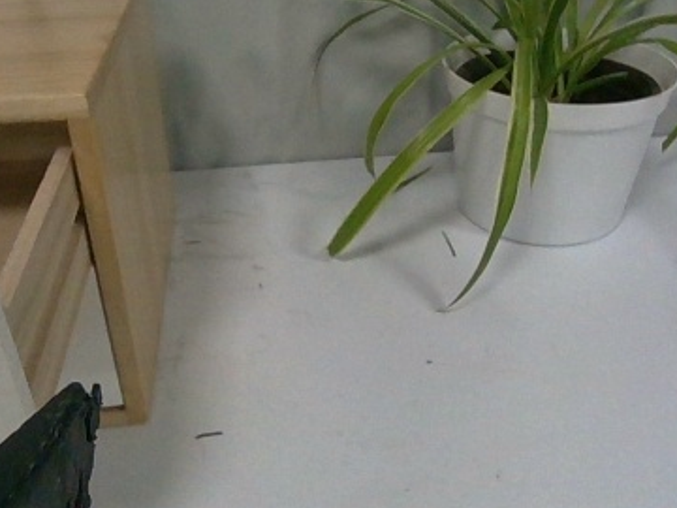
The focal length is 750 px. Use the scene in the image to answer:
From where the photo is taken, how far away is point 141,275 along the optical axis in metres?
0.448

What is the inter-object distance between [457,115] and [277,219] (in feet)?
0.628

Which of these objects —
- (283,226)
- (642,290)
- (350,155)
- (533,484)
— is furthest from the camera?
(350,155)

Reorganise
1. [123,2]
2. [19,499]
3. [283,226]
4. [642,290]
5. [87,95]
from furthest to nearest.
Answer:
[283,226], [642,290], [123,2], [87,95], [19,499]

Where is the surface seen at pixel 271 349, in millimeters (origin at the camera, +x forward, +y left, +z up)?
(506, 45, -64)

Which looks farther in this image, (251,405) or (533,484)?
(251,405)

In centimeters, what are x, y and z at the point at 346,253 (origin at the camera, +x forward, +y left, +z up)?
(60.0, -0.6, 0.1)

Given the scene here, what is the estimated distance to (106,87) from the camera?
1.228 ft

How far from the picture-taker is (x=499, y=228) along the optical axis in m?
0.511

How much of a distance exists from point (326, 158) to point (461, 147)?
0.536 feet

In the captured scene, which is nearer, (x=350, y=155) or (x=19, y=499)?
(x=19, y=499)

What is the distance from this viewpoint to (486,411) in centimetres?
46.1

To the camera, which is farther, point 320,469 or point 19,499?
point 320,469

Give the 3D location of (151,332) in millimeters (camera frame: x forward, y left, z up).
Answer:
(470, 118, -49)

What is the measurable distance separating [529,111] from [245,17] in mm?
266

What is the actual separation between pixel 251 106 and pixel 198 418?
1.068 feet

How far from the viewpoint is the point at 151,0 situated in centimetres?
60.6

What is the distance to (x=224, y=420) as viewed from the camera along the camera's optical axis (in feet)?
1.481

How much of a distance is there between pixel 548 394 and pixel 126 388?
255 millimetres

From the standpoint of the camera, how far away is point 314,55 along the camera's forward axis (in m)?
0.658

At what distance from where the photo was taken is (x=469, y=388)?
478mm

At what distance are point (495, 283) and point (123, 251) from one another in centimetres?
29.4

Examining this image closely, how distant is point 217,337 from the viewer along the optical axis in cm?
51.5
